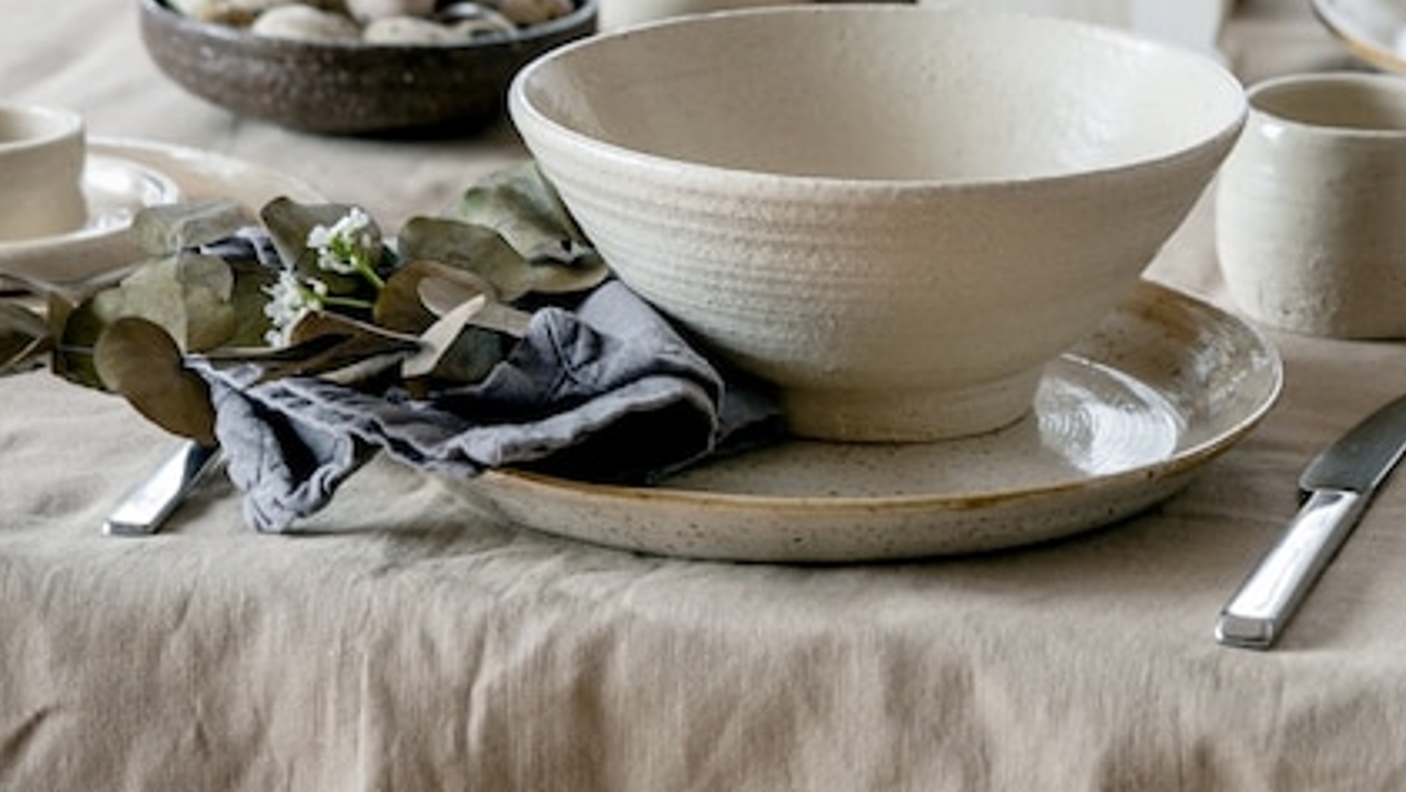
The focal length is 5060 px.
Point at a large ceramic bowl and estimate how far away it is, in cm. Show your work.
Location: (880, 192)
Opposite edges: (539, 165), (1187, 205)
Span in the image = √((1187 − 539)² + (205 − 165)²) = 649 px
True span ≈ 20.3 cm
Distance = focal length × true span / span in the image = 5060 × 20.3 / 649 = 158.3 cm
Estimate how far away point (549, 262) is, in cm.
166.9
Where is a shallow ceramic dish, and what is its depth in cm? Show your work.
Location: (970, 482)
Opposite edges: (469, 496), (1277, 389)
Span in the image = √((1277 − 469)² + (496 − 389)²) = 815 px
True span ≈ 25.4 cm
Distance = focal length × true span / span in the image = 5060 × 25.4 / 815 = 157.7 cm
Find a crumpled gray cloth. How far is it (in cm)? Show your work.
Location: (499, 422)
Opposite edges: (225, 449), (753, 382)
Span in the image = √((753 − 225)² + (449 − 382)²) = 532 px
True span ≈ 16.3 cm
Distance = focal length × true span / span in the image = 5060 × 16.3 / 532 = 155.0 cm
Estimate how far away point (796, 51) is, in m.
1.731
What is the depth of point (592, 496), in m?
1.518
